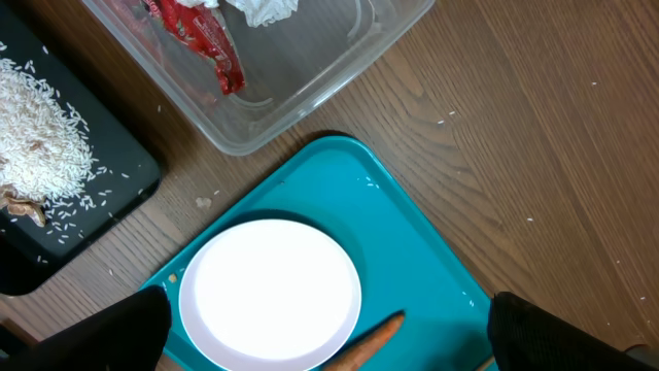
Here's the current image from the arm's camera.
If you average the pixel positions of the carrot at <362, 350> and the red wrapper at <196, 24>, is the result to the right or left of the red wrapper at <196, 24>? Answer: Right.
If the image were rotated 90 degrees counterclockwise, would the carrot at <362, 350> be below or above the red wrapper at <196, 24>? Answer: Above.
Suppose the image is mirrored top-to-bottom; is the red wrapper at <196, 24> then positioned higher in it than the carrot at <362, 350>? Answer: No.
